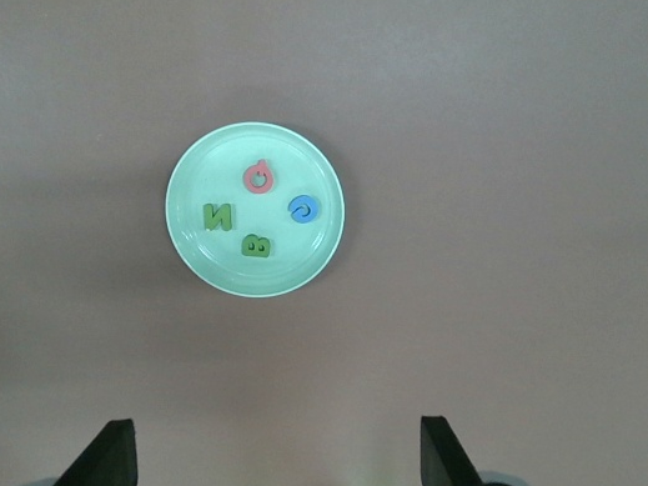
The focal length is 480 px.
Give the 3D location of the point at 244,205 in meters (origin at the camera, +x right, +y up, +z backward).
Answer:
(-0.092, 0.043, -0.553)

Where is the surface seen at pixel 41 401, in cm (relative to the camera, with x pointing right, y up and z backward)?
(-37.2, -20.9, -61.7)

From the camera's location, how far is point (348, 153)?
0.545 meters

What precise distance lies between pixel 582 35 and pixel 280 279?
420mm

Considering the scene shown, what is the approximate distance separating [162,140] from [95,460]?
46.4cm

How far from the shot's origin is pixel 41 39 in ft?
1.652

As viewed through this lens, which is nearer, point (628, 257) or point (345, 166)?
point (345, 166)

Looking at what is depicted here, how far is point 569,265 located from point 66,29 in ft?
2.059

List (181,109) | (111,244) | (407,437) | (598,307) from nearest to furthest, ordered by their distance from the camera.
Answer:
1. (181,109)
2. (111,244)
3. (598,307)
4. (407,437)

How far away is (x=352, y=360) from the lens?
0.614 meters

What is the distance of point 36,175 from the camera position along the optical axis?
21.29 inches

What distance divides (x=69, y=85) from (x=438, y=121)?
0.406m

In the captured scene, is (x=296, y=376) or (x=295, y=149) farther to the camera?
(x=296, y=376)

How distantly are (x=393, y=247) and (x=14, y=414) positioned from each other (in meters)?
0.543

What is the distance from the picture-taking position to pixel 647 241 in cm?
58.2

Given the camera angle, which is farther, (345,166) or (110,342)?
(110,342)

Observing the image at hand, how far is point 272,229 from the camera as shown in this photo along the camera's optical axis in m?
0.561

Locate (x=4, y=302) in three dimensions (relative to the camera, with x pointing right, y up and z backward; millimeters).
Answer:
(-396, -74, -581)

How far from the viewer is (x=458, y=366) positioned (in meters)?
0.621

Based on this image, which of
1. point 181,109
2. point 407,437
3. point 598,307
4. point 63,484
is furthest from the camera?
point 407,437

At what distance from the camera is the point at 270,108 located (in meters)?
0.530

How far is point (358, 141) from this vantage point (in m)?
0.542

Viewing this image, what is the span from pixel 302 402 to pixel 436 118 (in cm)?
38.9
